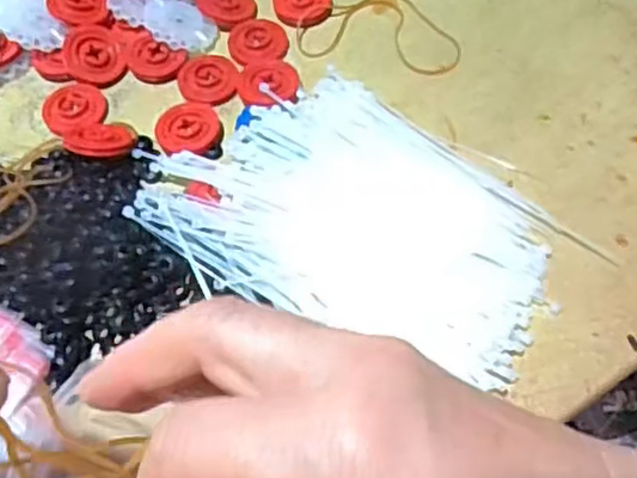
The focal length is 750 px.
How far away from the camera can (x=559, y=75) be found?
39.5cm

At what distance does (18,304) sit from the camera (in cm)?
33.4

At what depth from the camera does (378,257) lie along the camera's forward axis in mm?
339

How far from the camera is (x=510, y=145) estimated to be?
1.228ft

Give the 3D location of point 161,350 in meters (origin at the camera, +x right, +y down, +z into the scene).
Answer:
(-0.041, 0.029, 0.198)

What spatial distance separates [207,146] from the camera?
0.379 m

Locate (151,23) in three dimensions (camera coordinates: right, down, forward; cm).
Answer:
(-9.0, -11.6, 40.4)

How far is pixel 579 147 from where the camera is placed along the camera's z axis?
371 mm

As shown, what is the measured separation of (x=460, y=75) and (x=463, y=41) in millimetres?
24

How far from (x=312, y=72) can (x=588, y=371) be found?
0.204m

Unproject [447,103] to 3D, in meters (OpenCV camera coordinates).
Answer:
(0.067, -0.070, 0.389)

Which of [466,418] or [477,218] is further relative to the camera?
[477,218]

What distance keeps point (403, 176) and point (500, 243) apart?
55 mm

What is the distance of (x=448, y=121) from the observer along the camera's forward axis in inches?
15.10

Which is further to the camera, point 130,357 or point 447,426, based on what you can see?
point 130,357

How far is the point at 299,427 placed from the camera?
16.3cm

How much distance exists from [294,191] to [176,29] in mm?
126

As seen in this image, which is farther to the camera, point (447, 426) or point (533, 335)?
point (533, 335)

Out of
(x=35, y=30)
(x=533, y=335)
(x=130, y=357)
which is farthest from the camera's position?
(x=35, y=30)

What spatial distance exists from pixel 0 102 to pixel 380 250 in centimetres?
22.4

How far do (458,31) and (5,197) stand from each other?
0.821 feet

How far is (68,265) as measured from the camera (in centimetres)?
33.3

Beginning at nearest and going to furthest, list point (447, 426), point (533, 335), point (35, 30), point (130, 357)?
point (447, 426) → point (130, 357) → point (533, 335) → point (35, 30)
